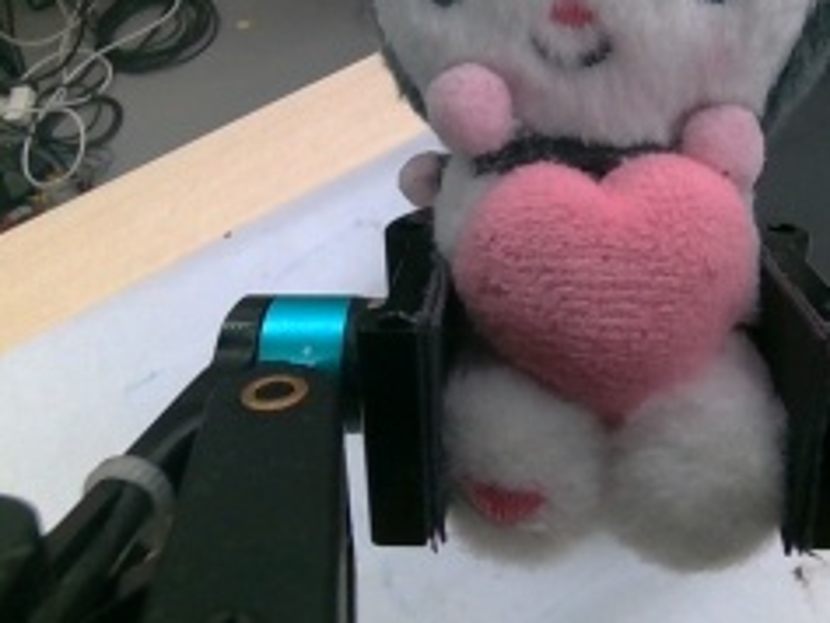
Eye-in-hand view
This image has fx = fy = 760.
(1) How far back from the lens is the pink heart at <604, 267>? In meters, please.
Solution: 0.058 meters
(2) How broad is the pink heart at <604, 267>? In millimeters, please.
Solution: 23 millimeters
